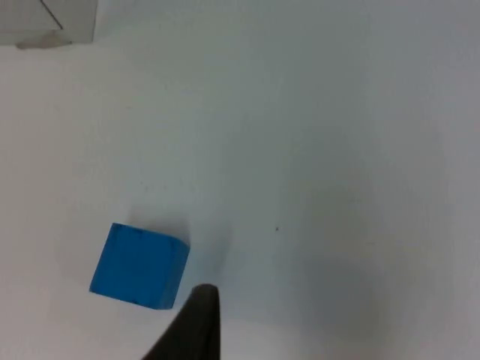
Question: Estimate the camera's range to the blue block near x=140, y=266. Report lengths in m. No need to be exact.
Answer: 0.31 meters.

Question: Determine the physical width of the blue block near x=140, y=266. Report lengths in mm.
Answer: 60 millimeters.

